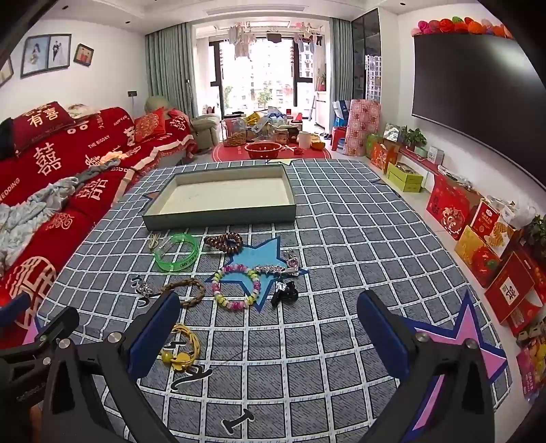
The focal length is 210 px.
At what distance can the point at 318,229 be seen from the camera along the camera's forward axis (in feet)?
1.164

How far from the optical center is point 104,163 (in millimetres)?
1120

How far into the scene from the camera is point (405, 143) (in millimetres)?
1966

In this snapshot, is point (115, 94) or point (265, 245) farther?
point (115, 94)

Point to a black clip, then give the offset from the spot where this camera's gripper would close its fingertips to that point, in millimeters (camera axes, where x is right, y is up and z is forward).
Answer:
(285, 292), offset (21, -34, 113)

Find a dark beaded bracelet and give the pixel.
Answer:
(224, 242)

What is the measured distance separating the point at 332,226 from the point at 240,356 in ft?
0.862

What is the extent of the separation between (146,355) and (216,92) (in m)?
5.115

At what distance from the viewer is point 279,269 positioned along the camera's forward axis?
0.922 feet

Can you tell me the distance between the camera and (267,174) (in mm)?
527

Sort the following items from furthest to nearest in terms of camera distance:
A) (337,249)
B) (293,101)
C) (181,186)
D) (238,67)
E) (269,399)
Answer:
(293,101)
(238,67)
(181,186)
(337,249)
(269,399)

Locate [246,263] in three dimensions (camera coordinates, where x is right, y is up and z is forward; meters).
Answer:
(-0.030, -0.044, 0.299)

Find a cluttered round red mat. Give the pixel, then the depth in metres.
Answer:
(314,153), 1.105 metres

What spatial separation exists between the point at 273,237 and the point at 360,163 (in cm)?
48.7

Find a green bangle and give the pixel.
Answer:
(176,251)

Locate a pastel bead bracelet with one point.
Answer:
(236,286)

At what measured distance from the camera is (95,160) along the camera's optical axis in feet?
4.077

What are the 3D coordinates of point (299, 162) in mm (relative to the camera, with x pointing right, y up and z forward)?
(100, 221, 631)

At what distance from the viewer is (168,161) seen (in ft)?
5.680

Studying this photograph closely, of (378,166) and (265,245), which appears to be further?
(378,166)

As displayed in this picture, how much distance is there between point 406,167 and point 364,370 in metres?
2.199

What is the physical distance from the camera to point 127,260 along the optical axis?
305 millimetres

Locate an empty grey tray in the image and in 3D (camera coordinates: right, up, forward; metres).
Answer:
[218,218], at (-0.085, 0.025, 0.361)
